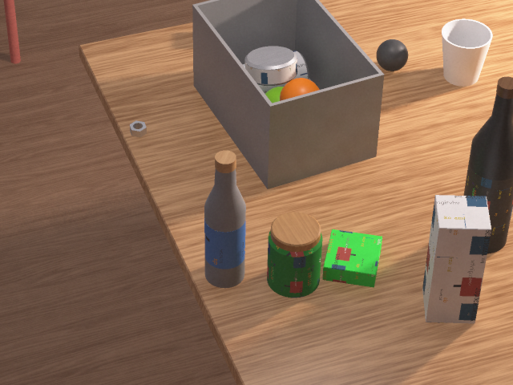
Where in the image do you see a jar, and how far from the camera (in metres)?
(294, 255), 2.070 metres

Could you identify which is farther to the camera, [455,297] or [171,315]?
[171,315]

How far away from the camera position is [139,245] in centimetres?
349.9

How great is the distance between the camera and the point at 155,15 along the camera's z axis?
422.9cm

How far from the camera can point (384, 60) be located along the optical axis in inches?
99.41

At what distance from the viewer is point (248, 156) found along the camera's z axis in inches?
92.65

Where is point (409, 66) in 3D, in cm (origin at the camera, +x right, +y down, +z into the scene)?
(27.3, -22.6, 257.0)

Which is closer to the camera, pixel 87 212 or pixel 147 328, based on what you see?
pixel 147 328

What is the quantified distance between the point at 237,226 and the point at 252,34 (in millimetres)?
532

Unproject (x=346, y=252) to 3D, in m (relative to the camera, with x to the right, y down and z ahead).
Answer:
(0.136, 0.090, 2.169)

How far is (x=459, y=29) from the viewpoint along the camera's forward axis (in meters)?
2.530

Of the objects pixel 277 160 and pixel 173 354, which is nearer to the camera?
pixel 277 160

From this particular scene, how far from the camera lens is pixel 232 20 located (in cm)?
245.3

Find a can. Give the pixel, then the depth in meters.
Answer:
[272,65], 2.303 meters

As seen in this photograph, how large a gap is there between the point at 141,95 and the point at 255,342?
607 millimetres

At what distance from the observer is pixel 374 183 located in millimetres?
2331

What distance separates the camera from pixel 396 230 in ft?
7.375

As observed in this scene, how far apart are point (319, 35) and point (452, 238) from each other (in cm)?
58.5

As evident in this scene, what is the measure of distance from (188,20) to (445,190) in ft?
6.633
